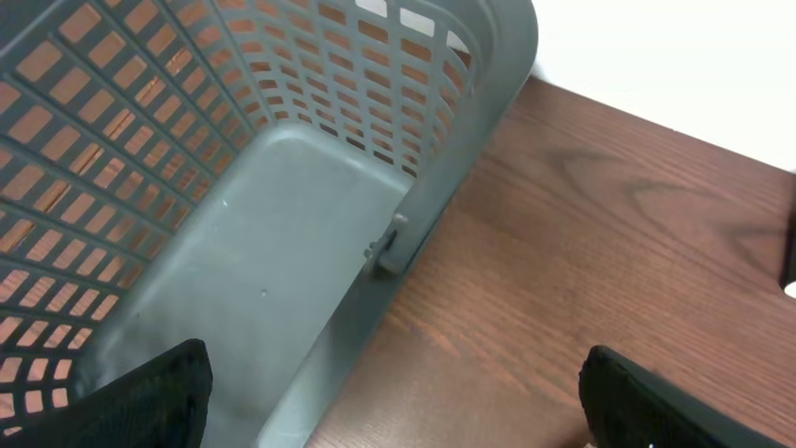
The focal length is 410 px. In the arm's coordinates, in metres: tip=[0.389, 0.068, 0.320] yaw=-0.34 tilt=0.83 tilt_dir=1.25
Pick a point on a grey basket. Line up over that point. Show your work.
Grey basket: at (282, 120)
Where the gripper would land: (408, 377)
Offset right in the picture: about -0.142 m
Offset up in the picture: about 0.271 m
Picture right, in the arm's axes = (cos(yaw), sin(yaw)) = (cos(-0.34), sin(-0.34)) = (0.943, -0.333)
Picture up, in the arm's axes = (-sin(yaw), cos(yaw)) = (0.333, 0.943)
Move = offset right * picture right + offset up * picture up = -0.142 * (0.943, -0.333) + 0.271 * (0.333, 0.943) = (-0.044, 0.303) m
Goal = tip + move = (0.389, 0.068) + (-0.044, 0.303) = (0.345, 0.371) m
Length of the move = sqrt((-0.044)^2 + 0.303^2) = 0.306 m
Already lined up (within 0.02 m)? 0.306 >= 0.02, so no
